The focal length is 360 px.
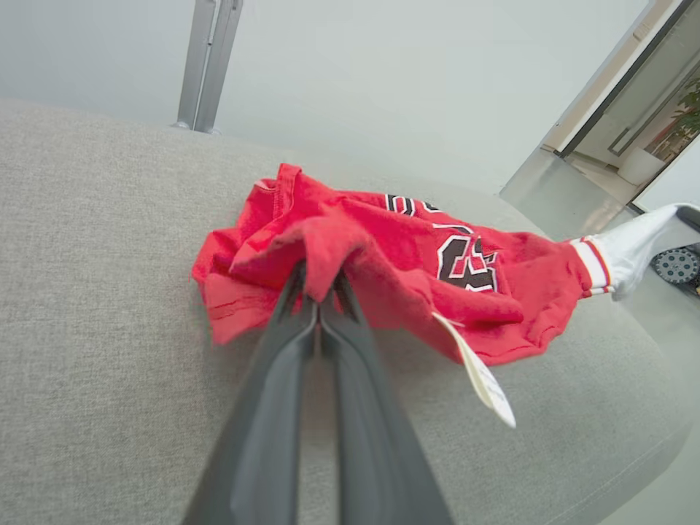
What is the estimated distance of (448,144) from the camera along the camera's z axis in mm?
1023

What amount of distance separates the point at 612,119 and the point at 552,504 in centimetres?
447.8

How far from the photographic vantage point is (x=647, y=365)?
0.505 metres

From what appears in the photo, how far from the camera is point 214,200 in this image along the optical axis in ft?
1.051

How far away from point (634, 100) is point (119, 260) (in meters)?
4.720

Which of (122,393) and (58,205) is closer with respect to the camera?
(122,393)

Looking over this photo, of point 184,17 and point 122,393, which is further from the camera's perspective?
point 184,17

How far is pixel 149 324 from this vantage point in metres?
0.211

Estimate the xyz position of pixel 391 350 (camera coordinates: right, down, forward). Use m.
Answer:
(0.033, 0.070, 0.292)

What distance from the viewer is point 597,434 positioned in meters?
0.365

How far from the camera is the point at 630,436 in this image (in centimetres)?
39.4

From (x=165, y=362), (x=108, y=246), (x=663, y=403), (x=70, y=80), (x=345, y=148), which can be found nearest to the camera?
(x=165, y=362)

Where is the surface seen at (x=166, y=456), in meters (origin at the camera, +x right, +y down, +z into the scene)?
(-0.094, 0.101, 0.174)

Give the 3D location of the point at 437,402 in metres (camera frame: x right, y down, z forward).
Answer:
(0.066, 0.107, 0.284)

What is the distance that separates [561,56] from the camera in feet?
3.156

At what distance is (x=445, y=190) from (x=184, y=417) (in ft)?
1.850

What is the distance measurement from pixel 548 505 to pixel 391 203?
268mm

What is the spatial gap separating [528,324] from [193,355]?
0.689 feet

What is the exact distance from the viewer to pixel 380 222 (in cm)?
27.6

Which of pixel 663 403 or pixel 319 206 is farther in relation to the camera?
pixel 663 403

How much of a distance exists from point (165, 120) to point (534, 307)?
2.348ft

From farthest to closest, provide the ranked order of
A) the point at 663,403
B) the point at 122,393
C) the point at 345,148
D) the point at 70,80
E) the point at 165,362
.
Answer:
the point at 345,148
the point at 70,80
the point at 663,403
the point at 165,362
the point at 122,393

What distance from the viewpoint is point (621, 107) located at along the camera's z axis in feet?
11.936
